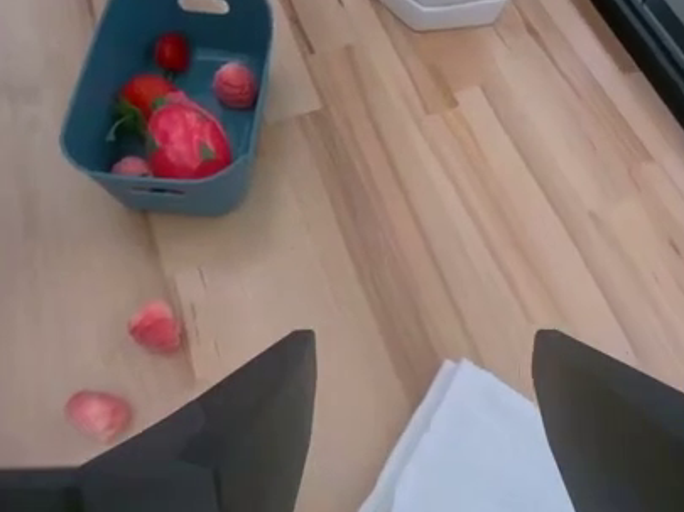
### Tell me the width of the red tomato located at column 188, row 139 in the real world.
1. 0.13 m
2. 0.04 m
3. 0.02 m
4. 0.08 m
2.

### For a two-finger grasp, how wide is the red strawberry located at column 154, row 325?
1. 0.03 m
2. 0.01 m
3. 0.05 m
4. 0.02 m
1.

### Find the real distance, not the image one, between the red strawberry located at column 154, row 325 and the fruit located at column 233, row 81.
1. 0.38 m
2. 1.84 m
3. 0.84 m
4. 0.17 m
4.

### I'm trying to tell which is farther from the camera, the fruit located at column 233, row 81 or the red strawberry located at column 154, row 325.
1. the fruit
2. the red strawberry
1.

